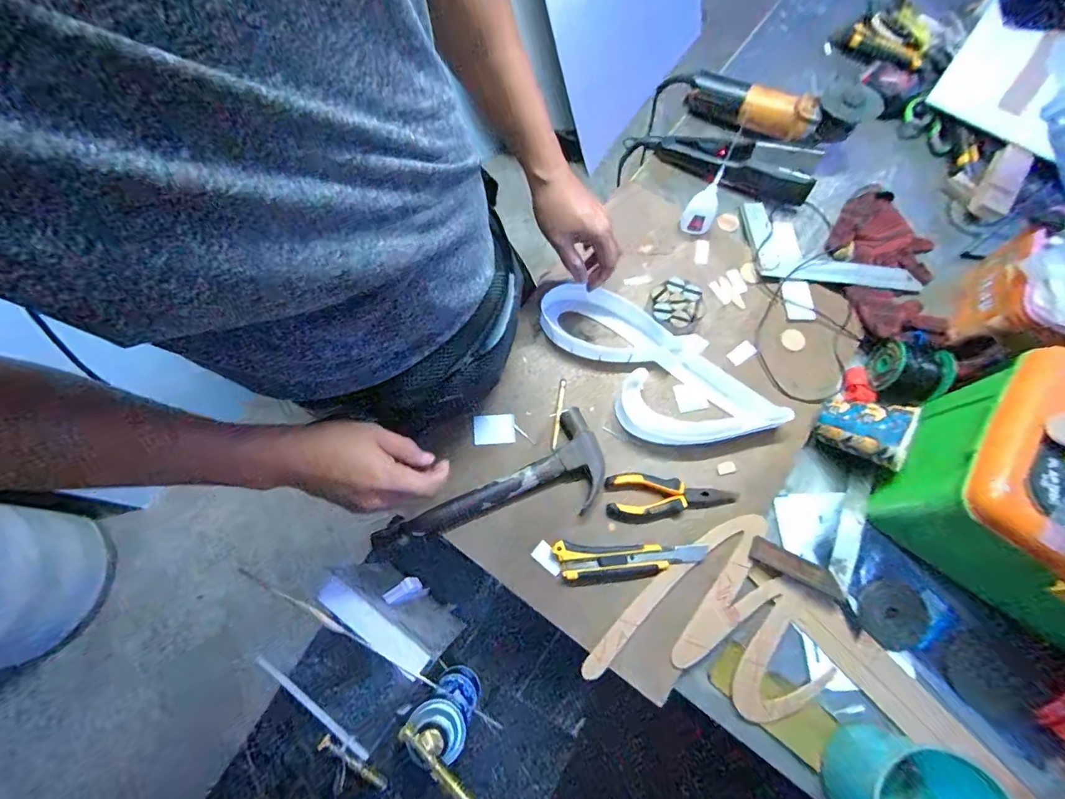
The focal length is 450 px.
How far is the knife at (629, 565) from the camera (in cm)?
53.8
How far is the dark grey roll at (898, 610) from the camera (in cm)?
53.7
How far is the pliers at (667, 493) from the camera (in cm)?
56.4
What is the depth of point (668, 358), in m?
0.574
